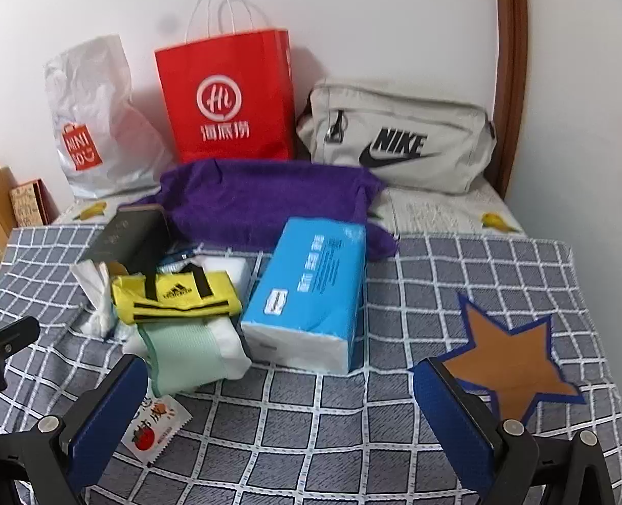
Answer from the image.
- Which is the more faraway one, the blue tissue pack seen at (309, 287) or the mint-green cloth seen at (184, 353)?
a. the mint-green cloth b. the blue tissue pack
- b. the blue tissue pack
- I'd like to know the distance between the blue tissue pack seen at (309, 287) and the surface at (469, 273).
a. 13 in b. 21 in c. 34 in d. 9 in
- d. 9 in
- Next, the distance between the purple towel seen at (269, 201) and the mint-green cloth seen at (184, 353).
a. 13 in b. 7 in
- a. 13 in
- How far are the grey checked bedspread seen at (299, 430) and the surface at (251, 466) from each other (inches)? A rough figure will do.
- 2 in
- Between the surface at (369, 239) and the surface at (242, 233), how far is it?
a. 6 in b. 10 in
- a. 6 in
